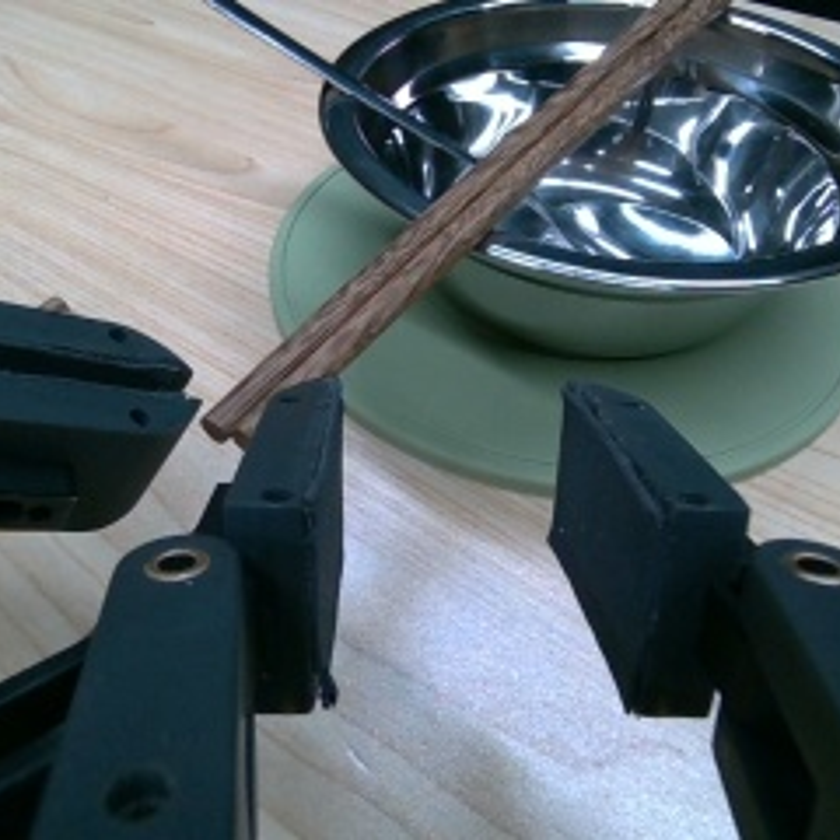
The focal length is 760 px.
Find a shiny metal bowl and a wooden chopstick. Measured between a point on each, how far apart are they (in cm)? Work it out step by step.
Shiny metal bowl: pixel (761, 176), depth ≈ 19.8 cm
Wooden chopstick: pixel (446, 232), depth ≈ 13.0 cm
Offset across the image ≈ 9.3 cm
Depth offset = 19.8 - 13.0 = 6.8 cm
Straight-line distance = √(offset across the image² + depth offset²) = √(9.3² + 6.8²) = 11.5 cm
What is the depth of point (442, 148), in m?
0.19
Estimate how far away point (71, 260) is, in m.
0.22
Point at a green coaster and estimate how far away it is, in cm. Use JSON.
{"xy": [449, 386], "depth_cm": 18.0}
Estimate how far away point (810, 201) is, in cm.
18.3
